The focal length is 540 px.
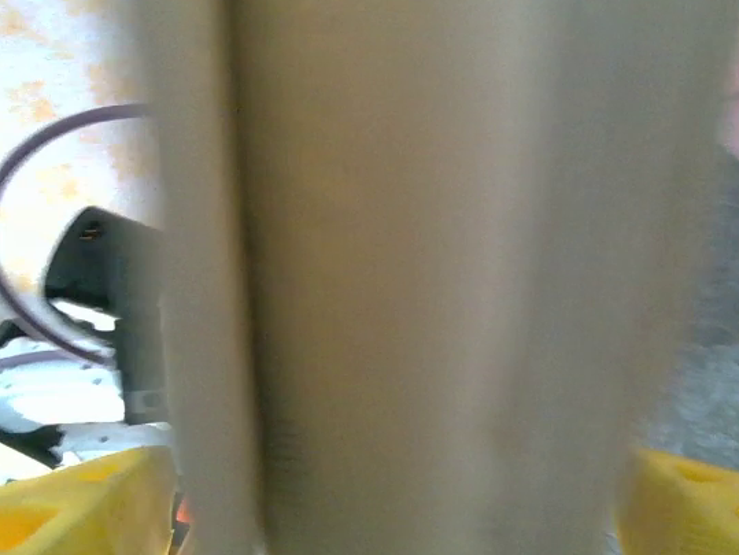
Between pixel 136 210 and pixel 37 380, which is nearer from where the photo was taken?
pixel 37 380

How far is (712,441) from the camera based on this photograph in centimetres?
29.8

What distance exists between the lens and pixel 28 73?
0.566 m

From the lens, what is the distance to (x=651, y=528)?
0.258 feet

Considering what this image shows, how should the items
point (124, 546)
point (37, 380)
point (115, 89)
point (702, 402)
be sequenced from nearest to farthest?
point (124, 546) → point (702, 402) → point (37, 380) → point (115, 89)

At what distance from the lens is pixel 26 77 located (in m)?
0.567

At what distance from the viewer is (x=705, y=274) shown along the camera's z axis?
1.157 feet

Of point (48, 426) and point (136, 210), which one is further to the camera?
point (136, 210)

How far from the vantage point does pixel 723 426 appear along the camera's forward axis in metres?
0.296

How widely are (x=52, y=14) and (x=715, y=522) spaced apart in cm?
68.0

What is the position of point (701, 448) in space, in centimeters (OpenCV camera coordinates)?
(19.3, 10.0, 30.2)

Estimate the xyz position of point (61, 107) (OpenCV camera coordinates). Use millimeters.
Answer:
(-325, -179, 572)

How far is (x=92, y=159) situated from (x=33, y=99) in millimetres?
82

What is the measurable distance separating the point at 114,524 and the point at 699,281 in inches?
15.08

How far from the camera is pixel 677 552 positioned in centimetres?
7.2

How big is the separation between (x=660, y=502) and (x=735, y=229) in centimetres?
34.7

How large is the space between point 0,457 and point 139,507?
1.488 feet

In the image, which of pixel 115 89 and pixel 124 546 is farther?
pixel 115 89

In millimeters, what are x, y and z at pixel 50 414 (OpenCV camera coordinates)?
(-238, 102, 409)

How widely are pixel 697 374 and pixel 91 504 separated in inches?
13.86

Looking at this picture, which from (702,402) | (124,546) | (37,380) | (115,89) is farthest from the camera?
(115,89)

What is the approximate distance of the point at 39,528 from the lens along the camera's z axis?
0.221ft

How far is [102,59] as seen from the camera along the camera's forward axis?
56.2 cm
